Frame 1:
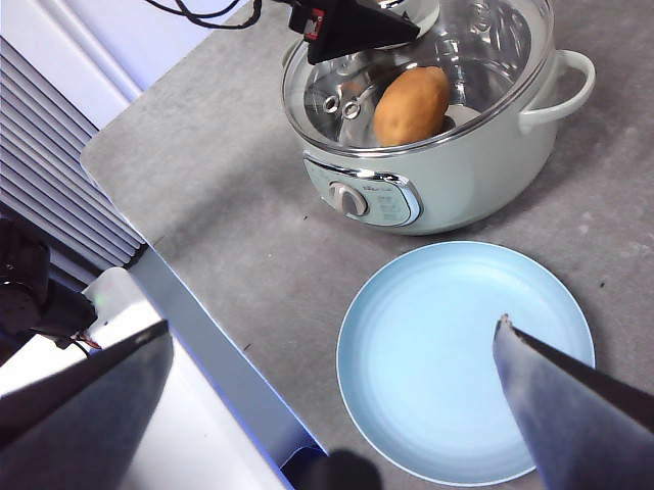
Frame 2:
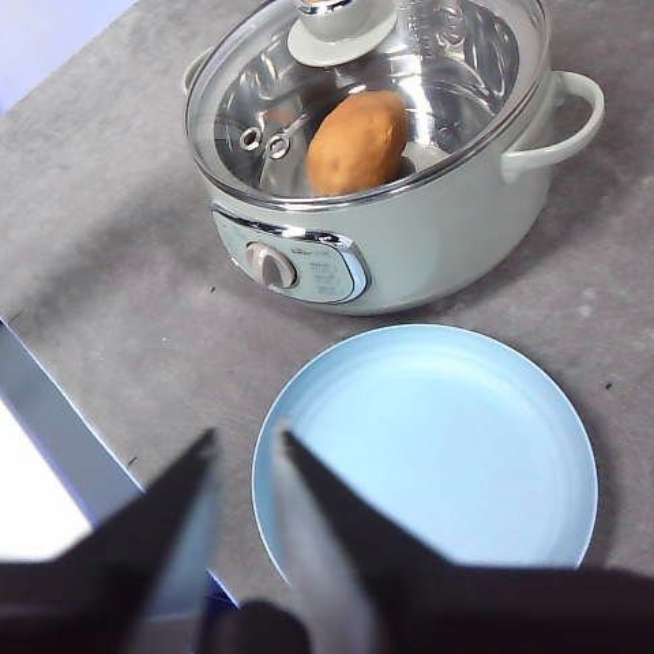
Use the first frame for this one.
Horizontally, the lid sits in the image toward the right.
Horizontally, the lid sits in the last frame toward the right.
